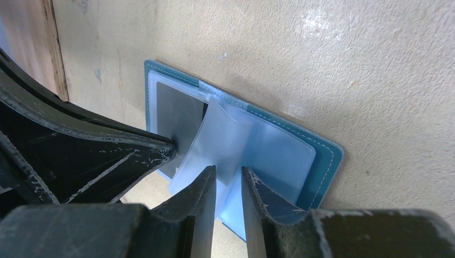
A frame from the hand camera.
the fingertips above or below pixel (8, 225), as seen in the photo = above
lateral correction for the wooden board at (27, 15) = left
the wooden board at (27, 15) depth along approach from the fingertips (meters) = 0.25
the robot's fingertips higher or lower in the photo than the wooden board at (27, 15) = lower
